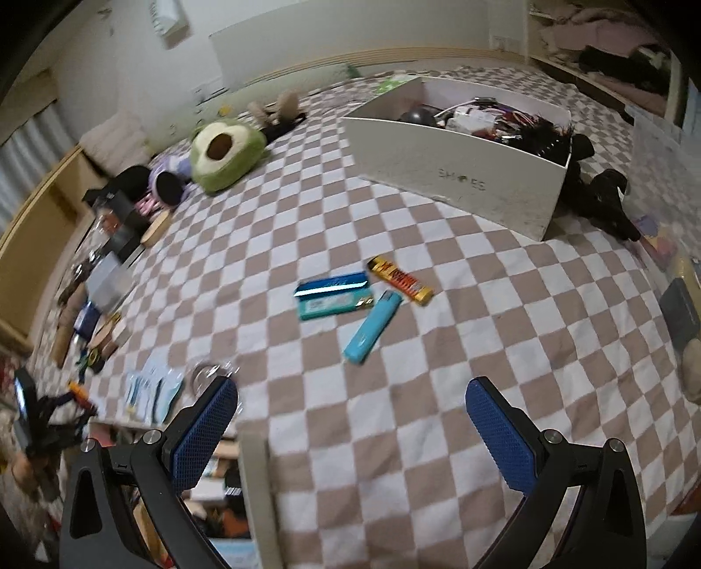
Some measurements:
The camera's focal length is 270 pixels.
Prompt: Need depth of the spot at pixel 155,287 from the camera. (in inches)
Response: Approx. 15.0 inches

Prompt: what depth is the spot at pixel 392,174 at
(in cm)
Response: Approx. 36.5 centimetres

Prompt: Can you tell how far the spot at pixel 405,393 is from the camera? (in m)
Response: Approx. 0.222 metres

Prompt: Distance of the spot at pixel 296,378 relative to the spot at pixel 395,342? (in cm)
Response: Approx. 10.1 centimetres

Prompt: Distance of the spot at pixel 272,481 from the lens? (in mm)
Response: Approx. 197 millimetres

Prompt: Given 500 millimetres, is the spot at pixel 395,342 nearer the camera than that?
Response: Yep

